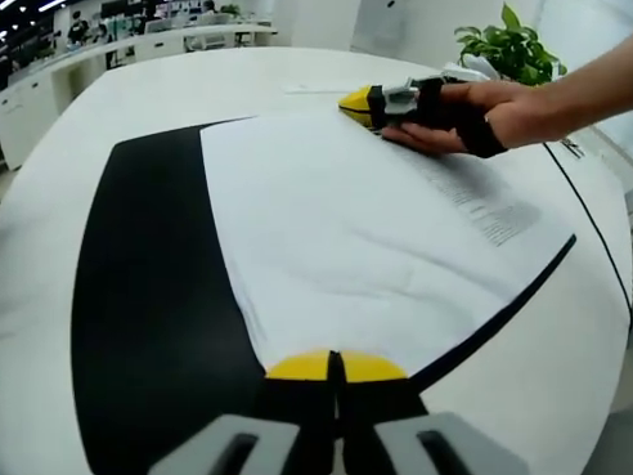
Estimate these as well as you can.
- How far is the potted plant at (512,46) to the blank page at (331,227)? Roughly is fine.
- approx. 89 cm
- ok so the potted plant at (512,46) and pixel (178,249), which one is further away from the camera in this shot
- the potted plant at (512,46)
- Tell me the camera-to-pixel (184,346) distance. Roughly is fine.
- approx. 12 cm
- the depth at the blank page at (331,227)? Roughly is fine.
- approx. 18 cm
